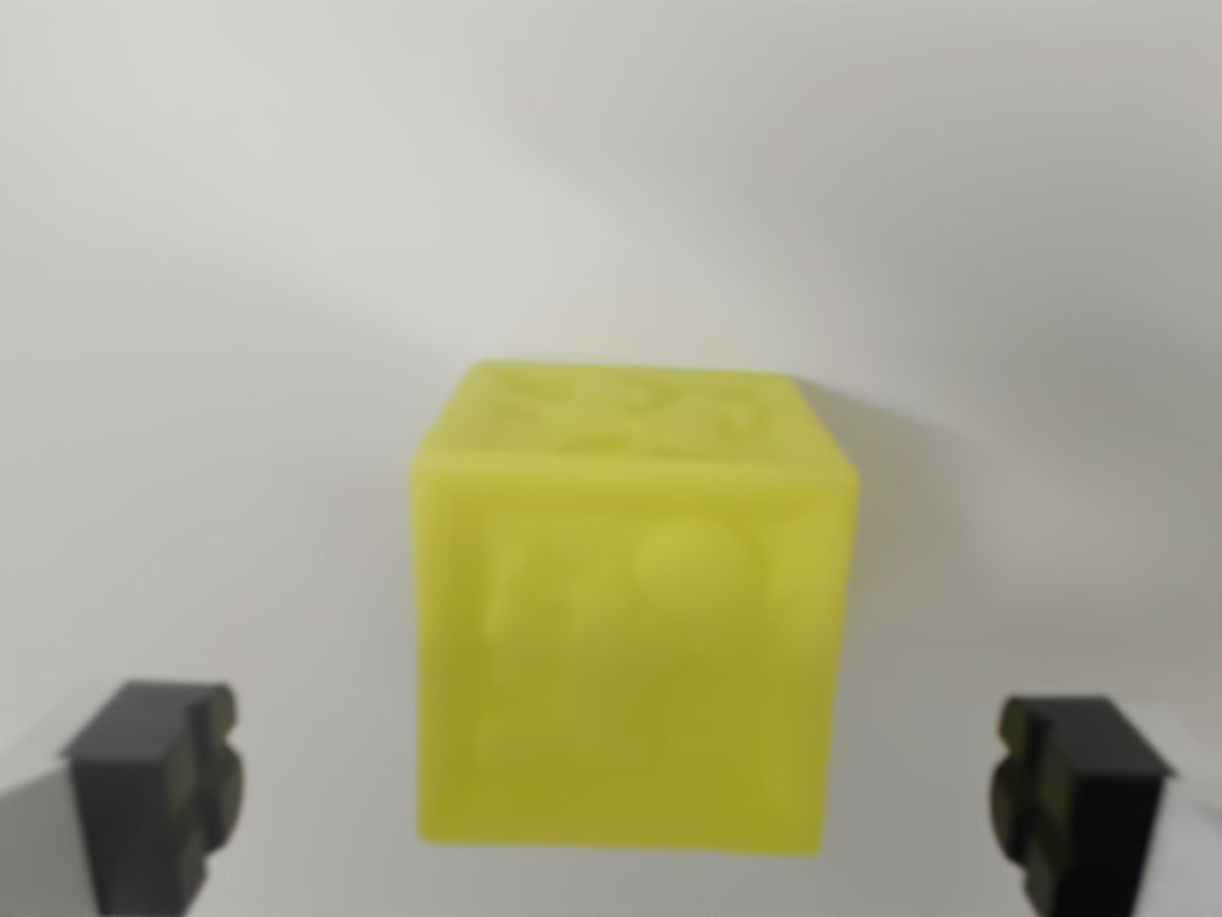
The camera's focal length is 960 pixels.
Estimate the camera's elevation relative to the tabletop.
approx. 16.2 centimetres
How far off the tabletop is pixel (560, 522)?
approx. 5.0 centimetres
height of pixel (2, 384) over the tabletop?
approx. 0.0 centimetres
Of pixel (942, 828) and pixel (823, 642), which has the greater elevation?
pixel (823, 642)
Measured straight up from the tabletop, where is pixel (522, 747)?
approx. 5.1 centimetres
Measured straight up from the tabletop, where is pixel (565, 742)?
approx. 5.1 centimetres
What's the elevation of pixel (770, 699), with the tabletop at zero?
approx. 5.2 centimetres
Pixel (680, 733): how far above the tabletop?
approx. 5.2 centimetres
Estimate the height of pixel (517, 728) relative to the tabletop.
approx. 5.1 centimetres
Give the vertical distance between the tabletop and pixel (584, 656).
approx. 5.1 centimetres
